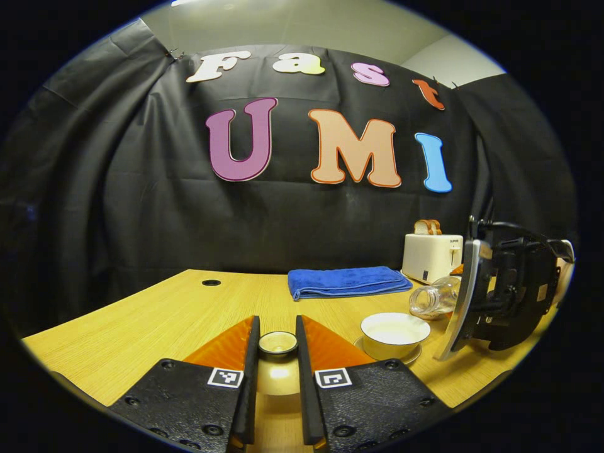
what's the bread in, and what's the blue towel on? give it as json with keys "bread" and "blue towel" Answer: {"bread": "in the toaster", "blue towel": "on the table"}
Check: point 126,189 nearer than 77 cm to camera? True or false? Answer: True
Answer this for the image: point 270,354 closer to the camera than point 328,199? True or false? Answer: True
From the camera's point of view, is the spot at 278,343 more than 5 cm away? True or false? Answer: True
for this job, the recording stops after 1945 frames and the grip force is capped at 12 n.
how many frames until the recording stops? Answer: 1945 frames
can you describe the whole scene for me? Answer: a two-fingered gripper reaches over a light wooden table with a folded blue cloth, a white bowl, a clear glass container on its side and a white toaster with bread in it. a dark, bulky object with cables stands at the right. behind it all, a black curtain has colorful letters spelling "fast umi".
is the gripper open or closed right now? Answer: it's open, with a clear gap between the two fingers.
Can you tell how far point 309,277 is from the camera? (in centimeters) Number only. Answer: 54.0
